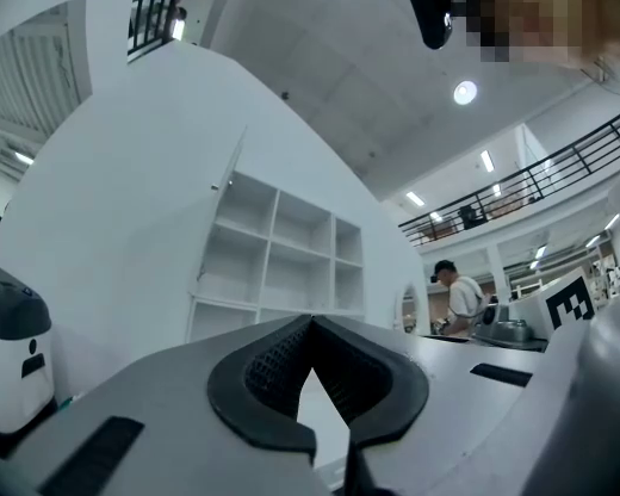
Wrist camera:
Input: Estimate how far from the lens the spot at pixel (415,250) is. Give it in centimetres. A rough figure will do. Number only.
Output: 239
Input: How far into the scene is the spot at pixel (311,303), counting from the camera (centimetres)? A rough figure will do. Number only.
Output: 110
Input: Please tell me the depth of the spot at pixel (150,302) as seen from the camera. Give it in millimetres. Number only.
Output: 658
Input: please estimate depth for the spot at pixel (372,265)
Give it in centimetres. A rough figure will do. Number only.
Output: 169
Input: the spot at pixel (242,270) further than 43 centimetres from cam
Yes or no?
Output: Yes
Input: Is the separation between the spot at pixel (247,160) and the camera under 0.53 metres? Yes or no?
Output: No
